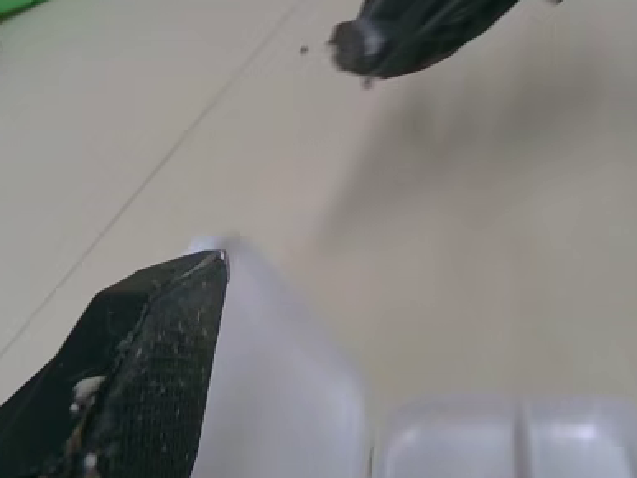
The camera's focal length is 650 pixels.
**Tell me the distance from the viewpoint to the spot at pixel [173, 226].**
The camera sees the spot at pixel [173, 226] at a depth of 35.6 centimeters.

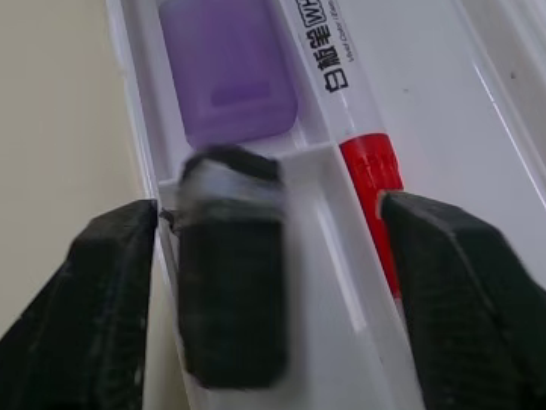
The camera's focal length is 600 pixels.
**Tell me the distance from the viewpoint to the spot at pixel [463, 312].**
The camera sees the spot at pixel [463, 312] at a depth of 7.7 centimeters.

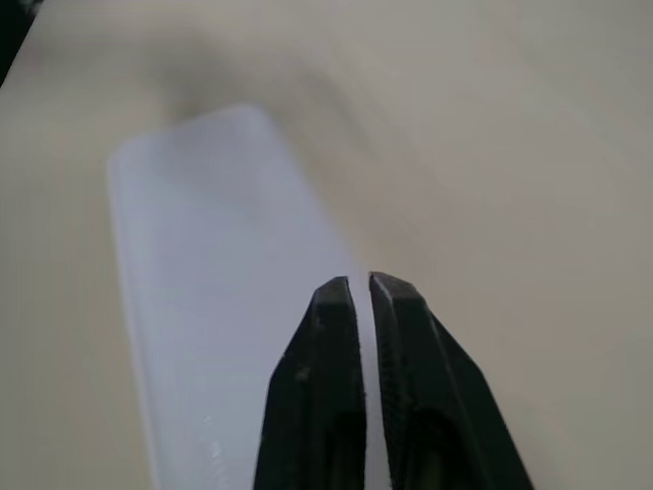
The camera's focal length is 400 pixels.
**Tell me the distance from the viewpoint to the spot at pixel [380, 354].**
The camera sees the spot at pixel [380, 354] at a depth of 8.0 centimeters.

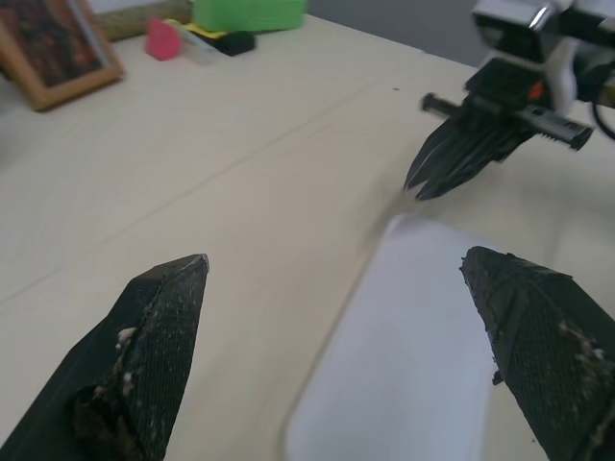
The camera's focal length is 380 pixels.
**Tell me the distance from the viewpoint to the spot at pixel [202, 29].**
The camera sees the spot at pixel [202, 29] at a depth of 65.1 centimeters.

